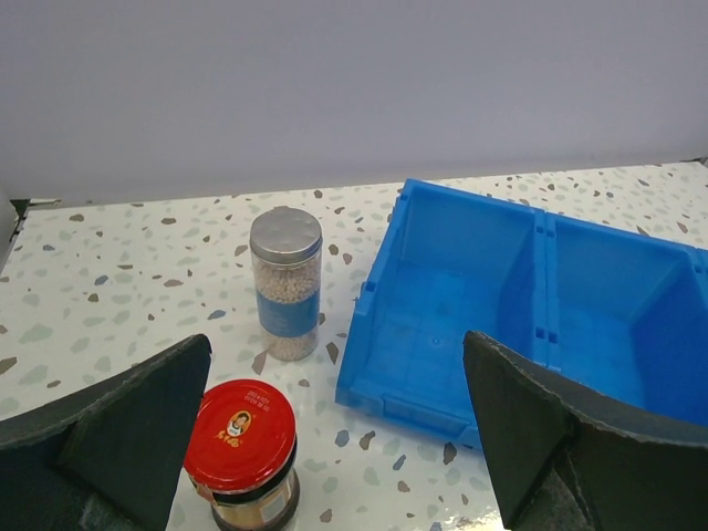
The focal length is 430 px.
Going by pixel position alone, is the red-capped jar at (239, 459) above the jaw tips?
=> No.
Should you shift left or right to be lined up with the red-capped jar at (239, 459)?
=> Looks like left.
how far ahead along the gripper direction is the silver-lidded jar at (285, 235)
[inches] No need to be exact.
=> 7 in forward.
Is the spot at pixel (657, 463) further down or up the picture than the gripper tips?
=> In the picture, the spot at pixel (657, 463) appears further down.
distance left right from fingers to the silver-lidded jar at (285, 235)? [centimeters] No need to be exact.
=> My estimate is 5 cm left.
